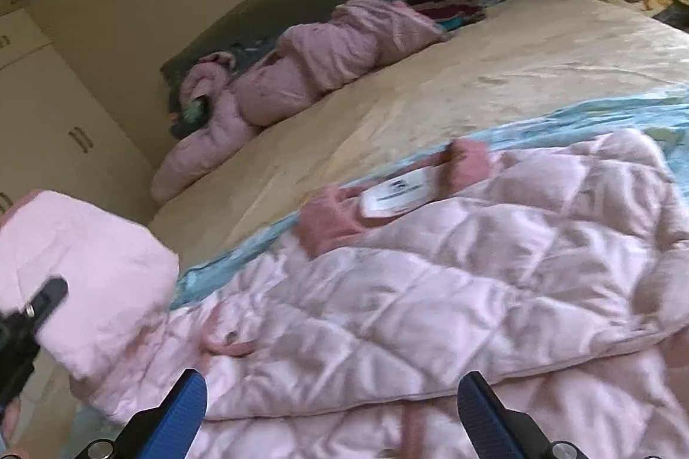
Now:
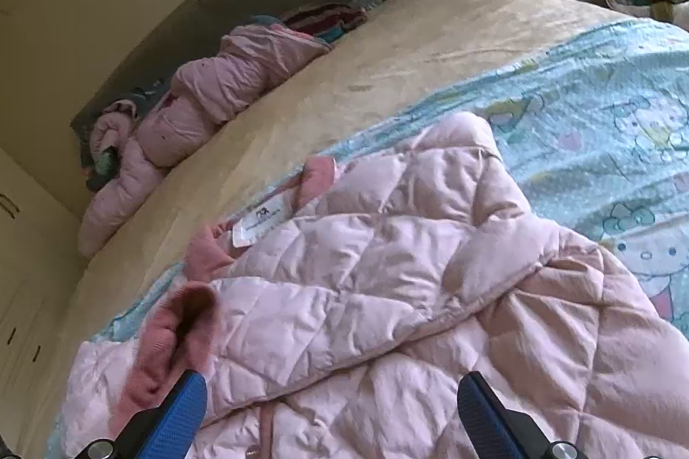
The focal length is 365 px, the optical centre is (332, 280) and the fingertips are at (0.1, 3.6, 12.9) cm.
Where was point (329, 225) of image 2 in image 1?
[508, 215]
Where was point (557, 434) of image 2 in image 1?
out of view
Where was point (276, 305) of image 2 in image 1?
[442, 291]
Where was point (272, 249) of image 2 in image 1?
[434, 226]
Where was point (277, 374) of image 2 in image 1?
[443, 371]
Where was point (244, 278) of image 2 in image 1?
[393, 252]
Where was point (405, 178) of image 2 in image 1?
[590, 183]
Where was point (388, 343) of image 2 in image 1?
[581, 356]
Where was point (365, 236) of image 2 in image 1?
[547, 235]
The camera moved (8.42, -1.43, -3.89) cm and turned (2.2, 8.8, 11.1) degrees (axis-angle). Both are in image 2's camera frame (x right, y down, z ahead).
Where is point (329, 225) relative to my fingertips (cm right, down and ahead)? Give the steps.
In image 1: (508, 215)
Lens distortion: too large to triangulate
Depth by eye ≈ 31.1 cm
Right of the camera = (x - centre x) · depth / focal length = (329 - 332) · 31.1 / 365 = -0.3 cm
Down from the camera = (y - centre y) · depth / focal length = (225 - 280) · 31.1 / 365 = -4.7 cm
Offset = (right, down, depth) - fingertips = (-0.3, -4.7, 31.1) - (0.1, 3.6, 12.9) = (-0.4, -8.3, 18.2) cm
Between the fingers? no
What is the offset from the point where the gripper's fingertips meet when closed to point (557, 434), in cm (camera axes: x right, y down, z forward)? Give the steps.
In image 1: out of view, so can't triangulate
Depth by eye ≈ 13.1 cm
Right of the camera ≈ 10.2 cm
Down from the camera ≈ 7.0 cm
Offset = (right, down, depth) - fingertips = (10.2, 7.0, 13.1) - (0.1, 3.6, 12.9) = (10.1, 3.4, 0.2) cm
Between the fingers? no
